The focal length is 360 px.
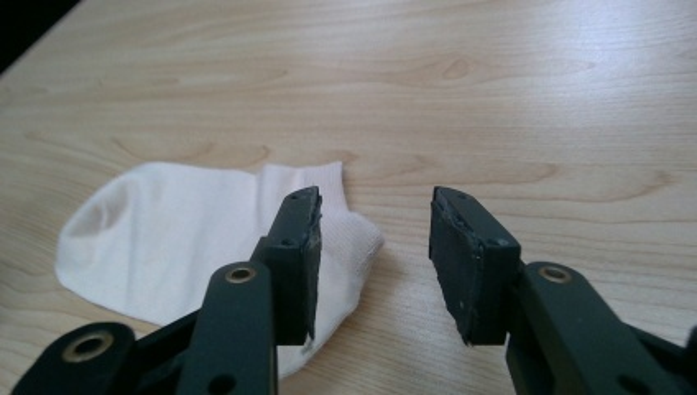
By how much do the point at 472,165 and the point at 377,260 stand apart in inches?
2.25

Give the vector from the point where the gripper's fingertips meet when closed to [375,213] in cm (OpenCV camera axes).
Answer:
(0.3, 0.0, 3.8)

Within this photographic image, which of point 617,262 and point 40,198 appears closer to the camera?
point 617,262

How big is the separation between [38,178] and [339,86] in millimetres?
230

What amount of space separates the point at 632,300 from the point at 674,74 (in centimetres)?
9.8

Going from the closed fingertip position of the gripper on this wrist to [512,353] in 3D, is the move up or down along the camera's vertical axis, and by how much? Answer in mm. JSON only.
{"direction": "down", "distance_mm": 24}

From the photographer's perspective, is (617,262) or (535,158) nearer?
(617,262)

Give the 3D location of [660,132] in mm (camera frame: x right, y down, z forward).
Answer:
(115, -24, 130)

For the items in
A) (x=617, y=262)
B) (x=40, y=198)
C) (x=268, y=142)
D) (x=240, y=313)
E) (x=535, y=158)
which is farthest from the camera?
(x=40, y=198)

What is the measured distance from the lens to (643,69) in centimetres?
14.6

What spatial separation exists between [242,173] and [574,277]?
159 mm

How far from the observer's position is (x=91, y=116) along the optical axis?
0.927 ft

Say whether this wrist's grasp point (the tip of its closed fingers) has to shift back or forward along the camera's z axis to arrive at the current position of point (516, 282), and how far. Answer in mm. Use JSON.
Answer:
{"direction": "back", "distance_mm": 40}

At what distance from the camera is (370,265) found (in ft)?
0.420

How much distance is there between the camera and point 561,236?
122 millimetres

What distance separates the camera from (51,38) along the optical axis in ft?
1.388

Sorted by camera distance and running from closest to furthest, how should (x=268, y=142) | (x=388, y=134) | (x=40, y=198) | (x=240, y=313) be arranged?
(x=240, y=313) → (x=388, y=134) → (x=268, y=142) → (x=40, y=198)

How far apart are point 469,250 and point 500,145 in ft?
0.295

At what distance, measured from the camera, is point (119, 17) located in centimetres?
38.7

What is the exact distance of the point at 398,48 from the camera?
204mm

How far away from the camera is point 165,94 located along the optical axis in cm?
26.3

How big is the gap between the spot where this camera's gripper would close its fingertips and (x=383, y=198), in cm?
4.2

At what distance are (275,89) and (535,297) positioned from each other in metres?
0.195

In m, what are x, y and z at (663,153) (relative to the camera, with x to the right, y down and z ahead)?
(0.112, -0.015, 0.126)

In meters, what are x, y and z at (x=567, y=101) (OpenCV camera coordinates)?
(0.093, -0.040, 0.150)

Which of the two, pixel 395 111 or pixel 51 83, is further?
pixel 51 83

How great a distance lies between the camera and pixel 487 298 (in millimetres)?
73
